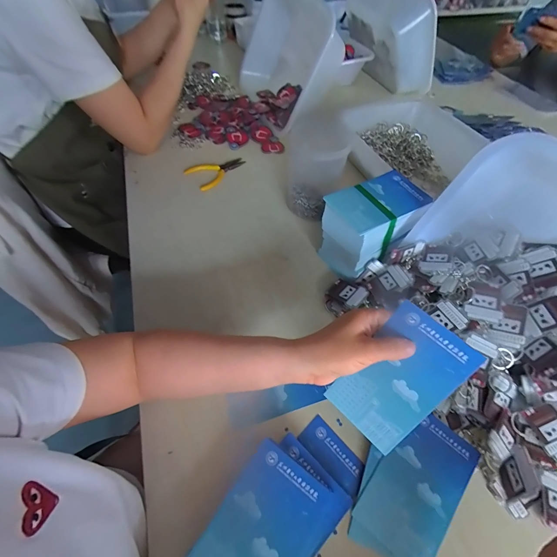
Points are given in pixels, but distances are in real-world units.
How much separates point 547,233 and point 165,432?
51.6cm

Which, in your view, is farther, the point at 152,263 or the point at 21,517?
the point at 152,263

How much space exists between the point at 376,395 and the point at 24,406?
0.949ft

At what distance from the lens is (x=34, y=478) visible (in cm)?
19.0

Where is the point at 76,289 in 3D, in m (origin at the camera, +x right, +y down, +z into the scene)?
(-0.510, 0.027, 0.722)

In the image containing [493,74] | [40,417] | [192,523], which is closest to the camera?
[40,417]

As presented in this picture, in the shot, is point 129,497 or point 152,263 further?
point 152,263

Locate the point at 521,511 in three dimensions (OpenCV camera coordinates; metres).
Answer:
(0.251, 0.239, 0.294)

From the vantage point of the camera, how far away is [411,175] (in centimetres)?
61.2

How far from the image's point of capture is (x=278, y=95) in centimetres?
70.1

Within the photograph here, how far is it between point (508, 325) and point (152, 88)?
67.2 cm

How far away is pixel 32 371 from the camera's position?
20.7cm

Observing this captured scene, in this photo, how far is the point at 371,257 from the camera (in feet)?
1.39

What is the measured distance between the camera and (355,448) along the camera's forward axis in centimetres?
32.4

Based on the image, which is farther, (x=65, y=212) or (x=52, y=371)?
(x=65, y=212)

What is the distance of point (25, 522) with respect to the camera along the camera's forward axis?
174 millimetres

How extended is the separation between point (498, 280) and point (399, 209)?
0.503 ft

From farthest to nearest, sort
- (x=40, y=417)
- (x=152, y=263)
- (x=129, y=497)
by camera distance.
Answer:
(x=152, y=263) → (x=129, y=497) → (x=40, y=417)

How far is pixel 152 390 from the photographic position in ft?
1.00

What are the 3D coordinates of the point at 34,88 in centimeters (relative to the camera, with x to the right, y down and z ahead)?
(-40.6, -31.6, 47.6)

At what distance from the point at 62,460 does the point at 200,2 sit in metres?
0.75

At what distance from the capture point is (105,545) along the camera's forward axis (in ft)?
0.69

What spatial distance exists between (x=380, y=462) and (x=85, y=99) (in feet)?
2.21
